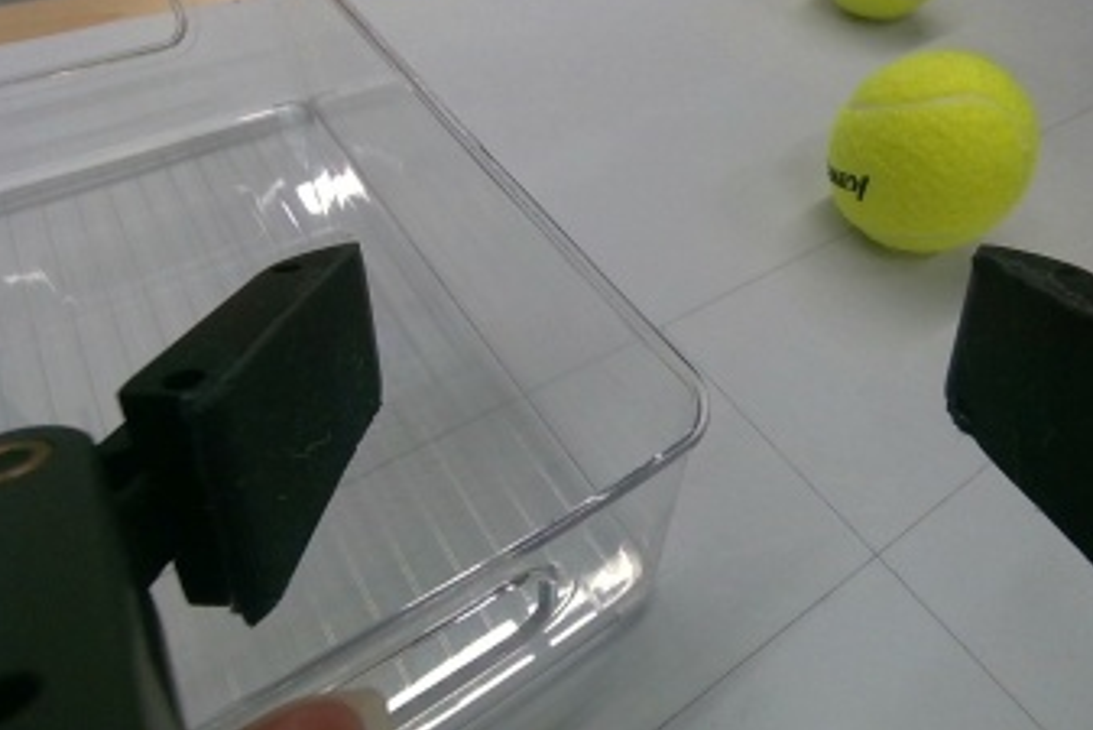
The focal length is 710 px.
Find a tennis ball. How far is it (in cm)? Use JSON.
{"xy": [935, 124], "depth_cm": 21.3}
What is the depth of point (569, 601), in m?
0.164
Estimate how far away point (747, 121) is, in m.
0.306
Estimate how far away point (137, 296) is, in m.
0.222
